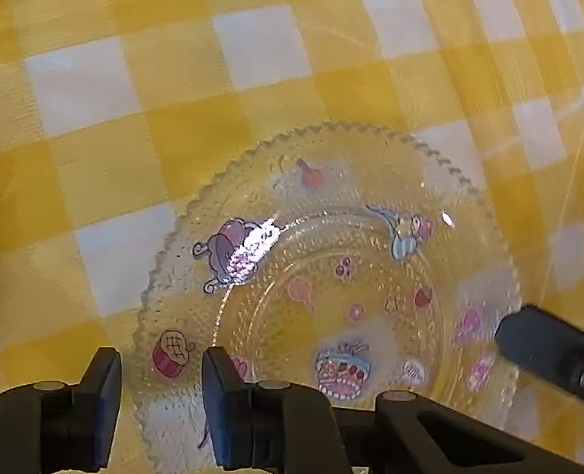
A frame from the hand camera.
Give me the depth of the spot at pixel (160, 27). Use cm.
17.7 cm

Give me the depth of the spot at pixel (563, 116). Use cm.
26.2 cm

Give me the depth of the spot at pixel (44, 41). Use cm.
16.1 cm

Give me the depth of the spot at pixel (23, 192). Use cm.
15.6 cm

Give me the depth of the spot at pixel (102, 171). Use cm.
16.7 cm

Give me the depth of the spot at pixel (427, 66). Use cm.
22.4 cm

